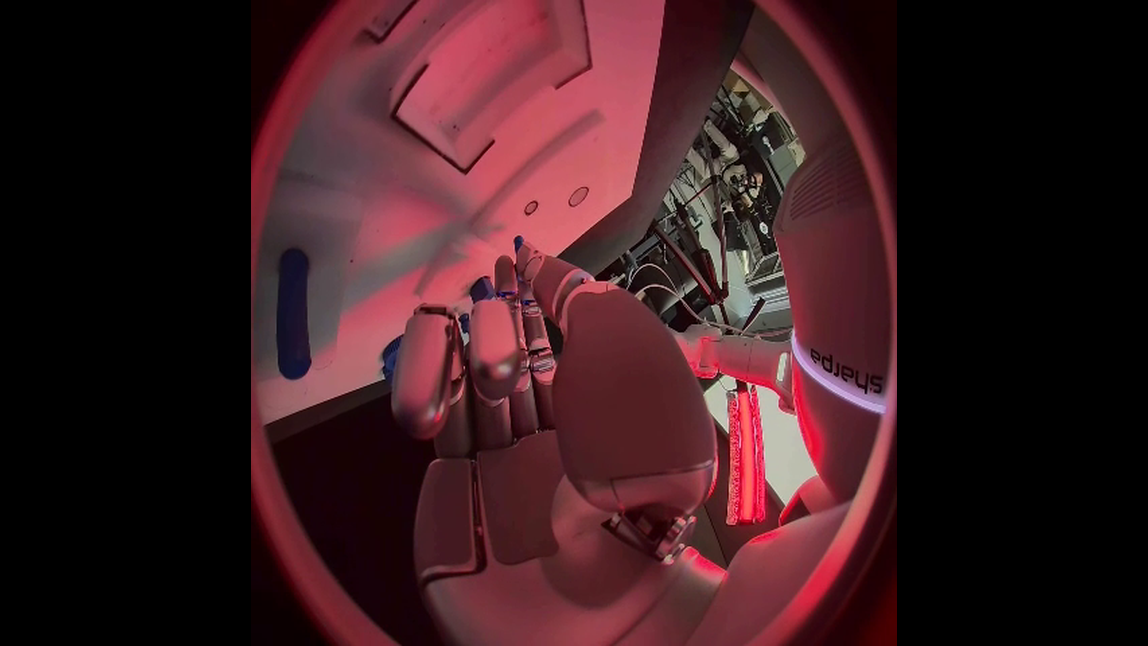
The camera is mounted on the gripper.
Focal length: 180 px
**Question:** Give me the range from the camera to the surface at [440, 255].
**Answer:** 4.3 inches

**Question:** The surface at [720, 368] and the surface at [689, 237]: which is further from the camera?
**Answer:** the surface at [689, 237]

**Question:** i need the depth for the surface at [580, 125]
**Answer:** 3.6 inches

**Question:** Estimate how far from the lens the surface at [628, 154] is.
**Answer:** 5.8 inches

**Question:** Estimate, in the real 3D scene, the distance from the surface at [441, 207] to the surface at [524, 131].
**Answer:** 2.4 inches

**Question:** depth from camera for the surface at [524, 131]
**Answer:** 3.0 inches

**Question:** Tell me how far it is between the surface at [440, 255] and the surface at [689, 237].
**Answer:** 34.1 inches

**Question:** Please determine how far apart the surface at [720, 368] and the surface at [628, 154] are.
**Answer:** 18.7 inches

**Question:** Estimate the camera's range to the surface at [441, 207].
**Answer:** 3.3 inches

